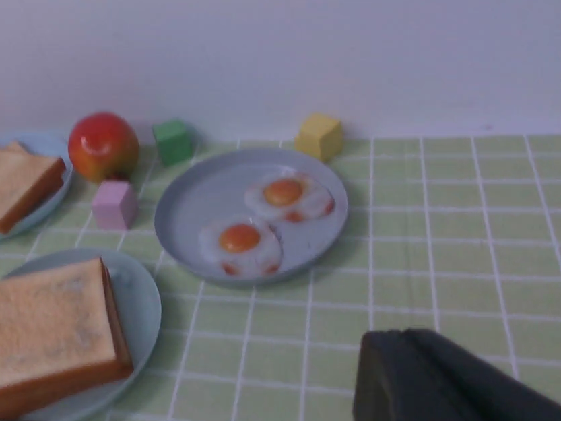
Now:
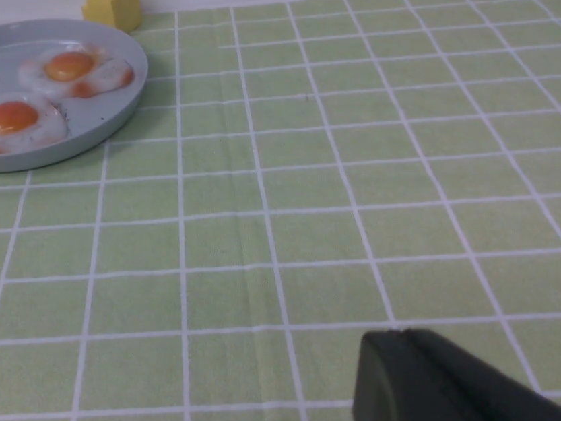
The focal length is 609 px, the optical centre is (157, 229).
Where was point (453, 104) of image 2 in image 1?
out of view
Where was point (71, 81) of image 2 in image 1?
[285, 207]
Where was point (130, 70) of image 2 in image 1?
[331, 200]
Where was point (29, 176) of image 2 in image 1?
[254, 291]
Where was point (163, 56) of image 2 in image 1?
[359, 185]
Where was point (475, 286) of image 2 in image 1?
out of view
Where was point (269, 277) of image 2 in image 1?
hidden
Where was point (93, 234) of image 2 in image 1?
[303, 350]
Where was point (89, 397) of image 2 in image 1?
out of view
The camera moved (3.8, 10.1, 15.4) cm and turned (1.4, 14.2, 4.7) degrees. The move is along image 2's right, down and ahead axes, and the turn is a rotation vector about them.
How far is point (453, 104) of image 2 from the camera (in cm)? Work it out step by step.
Match in image 1: out of view, so can't triangulate
Depth ≈ 40.3 cm
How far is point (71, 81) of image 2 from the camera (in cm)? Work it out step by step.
Match in image 1: (285, 207)
Lens distortion: small
Without the rotation = (285, 207) rotated by (-1.4, -14.2, -4.7) degrees = (131, 218)
Parallax in y = 218 - 81 = 137 px
Pixels from centre = 218 - 229 = -11 px
Depth = (focal length · move down - pixels from centre · move ahead) / parallax = (609 · 10.1 - (-11) · 15.4) / 137 = (6150.9 - (-169.4)) / 137 = 6320.3 / 137 = 46.1 cm
